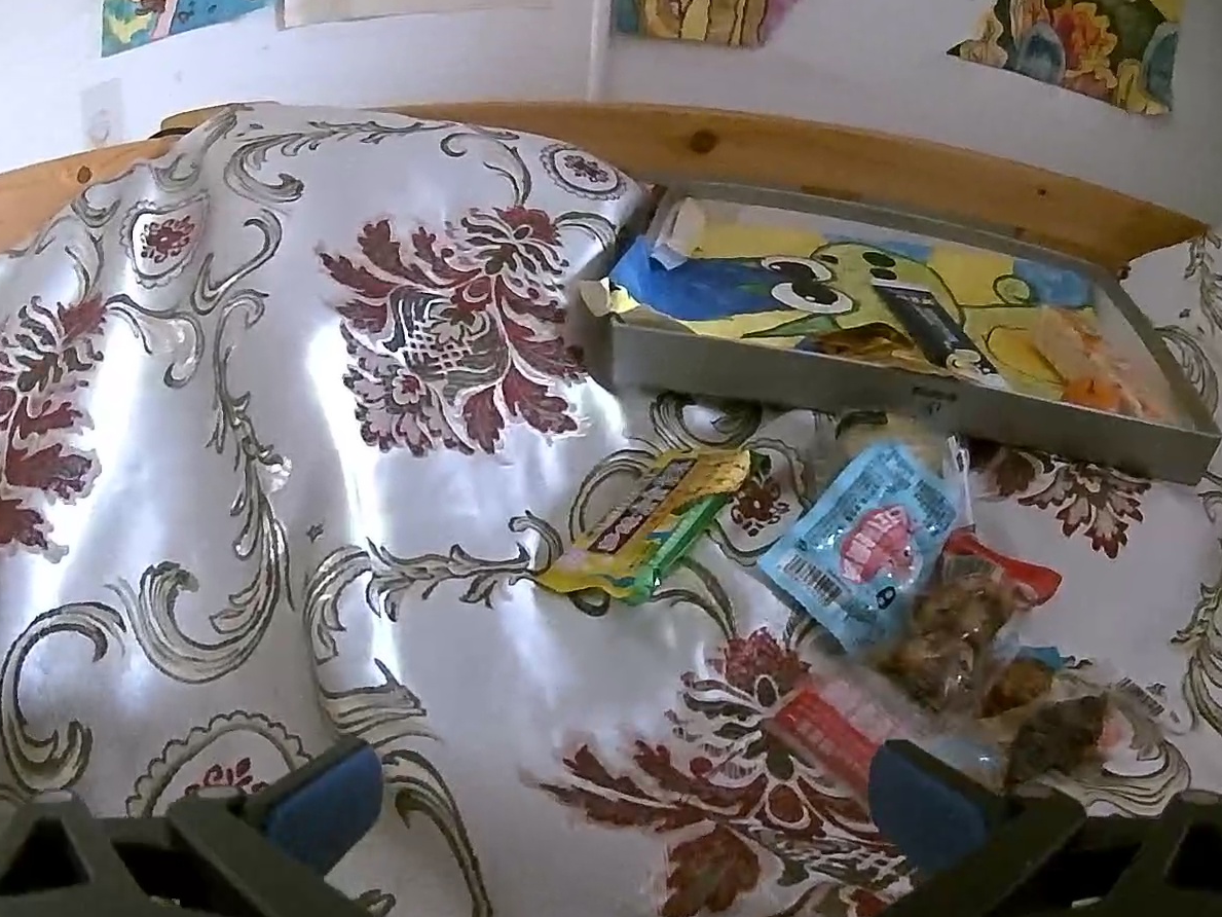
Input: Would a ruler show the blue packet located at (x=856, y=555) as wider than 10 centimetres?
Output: no
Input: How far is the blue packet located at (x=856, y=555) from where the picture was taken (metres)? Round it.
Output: 0.31 metres
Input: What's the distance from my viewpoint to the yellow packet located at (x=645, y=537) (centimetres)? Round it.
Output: 32 centimetres
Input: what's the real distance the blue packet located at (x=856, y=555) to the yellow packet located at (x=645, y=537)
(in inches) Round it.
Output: 4 inches
